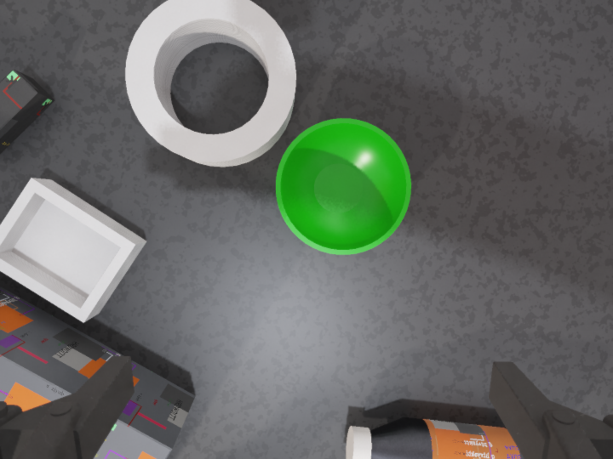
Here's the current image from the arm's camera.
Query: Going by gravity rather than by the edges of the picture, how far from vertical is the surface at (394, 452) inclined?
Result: 54°
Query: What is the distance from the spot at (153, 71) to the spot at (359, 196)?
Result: 0.172 m
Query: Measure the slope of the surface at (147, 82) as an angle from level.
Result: 0°
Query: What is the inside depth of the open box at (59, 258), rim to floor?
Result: 0.021 m
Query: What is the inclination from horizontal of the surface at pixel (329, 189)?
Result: 0°
